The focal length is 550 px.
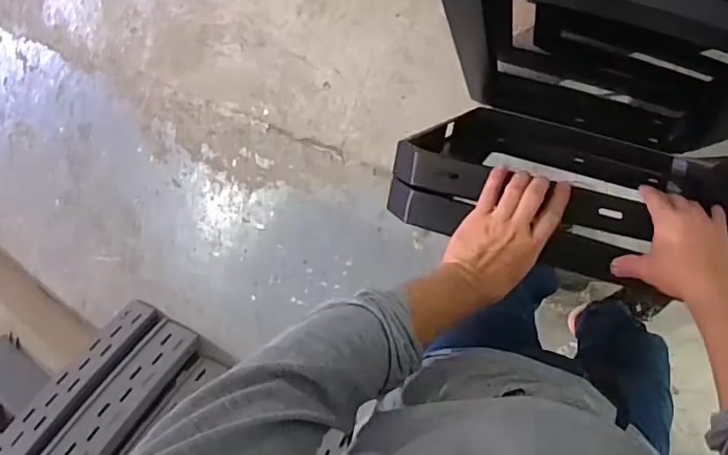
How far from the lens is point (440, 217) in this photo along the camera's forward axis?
602 millimetres

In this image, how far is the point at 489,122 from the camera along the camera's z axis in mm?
1206

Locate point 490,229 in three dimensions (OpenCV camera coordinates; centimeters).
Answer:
(12.5, 0.2, 53.3)

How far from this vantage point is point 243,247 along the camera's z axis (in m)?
1.494

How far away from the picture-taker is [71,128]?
163.1 cm

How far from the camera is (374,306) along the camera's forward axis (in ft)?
1.479

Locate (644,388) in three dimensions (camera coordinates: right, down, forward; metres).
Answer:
(0.378, 0.236, 0.677)

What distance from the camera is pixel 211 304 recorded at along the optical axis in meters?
1.542

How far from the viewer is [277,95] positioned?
137.2 cm

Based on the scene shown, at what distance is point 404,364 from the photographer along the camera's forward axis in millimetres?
439

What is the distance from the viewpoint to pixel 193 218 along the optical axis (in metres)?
1.518

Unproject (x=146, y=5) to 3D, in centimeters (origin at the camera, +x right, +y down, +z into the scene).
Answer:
(-69.5, -62.3, 146.9)
